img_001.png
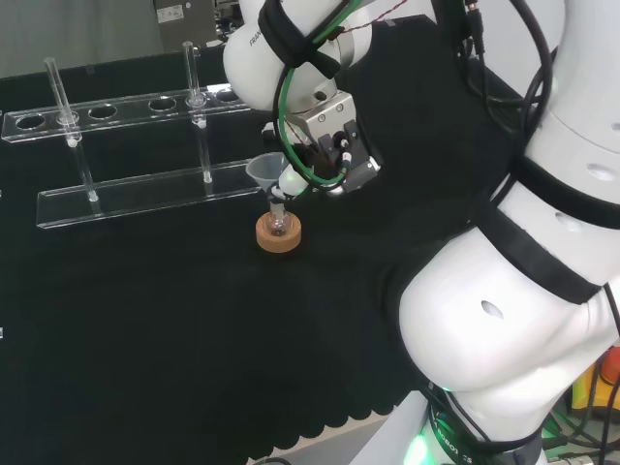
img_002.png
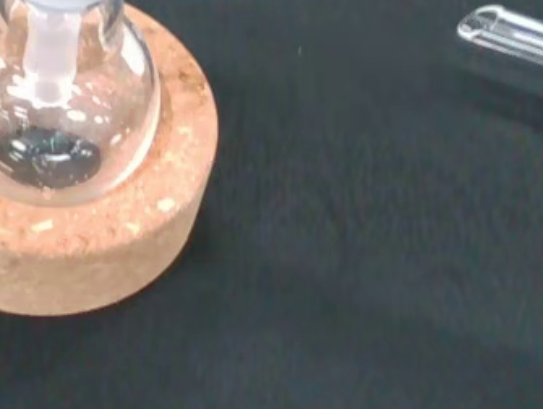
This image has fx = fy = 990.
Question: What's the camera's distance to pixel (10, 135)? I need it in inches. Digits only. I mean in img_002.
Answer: 8.3

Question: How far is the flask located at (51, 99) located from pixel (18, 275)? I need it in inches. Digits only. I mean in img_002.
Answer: 1.5

